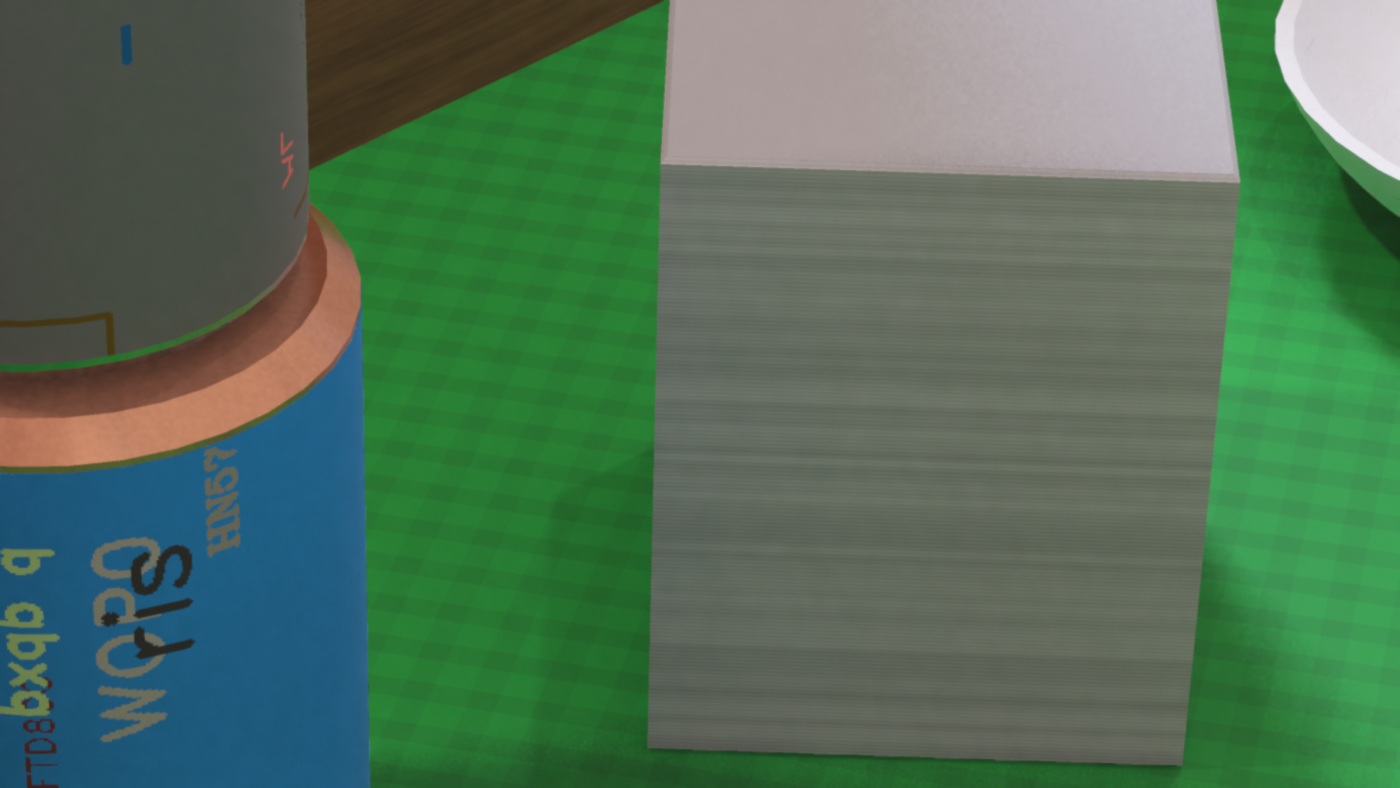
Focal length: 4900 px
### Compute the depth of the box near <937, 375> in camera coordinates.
Roughly 65.9 cm.

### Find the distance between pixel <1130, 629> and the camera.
Roughly 68.2 cm.

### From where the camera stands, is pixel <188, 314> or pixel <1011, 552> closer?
Pixel <188, 314>.

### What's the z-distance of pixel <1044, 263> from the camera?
Roughly 64.9 cm.

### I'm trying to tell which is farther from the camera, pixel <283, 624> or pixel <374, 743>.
Pixel <374, 743>.

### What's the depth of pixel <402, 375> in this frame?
Roughly 77.5 cm.

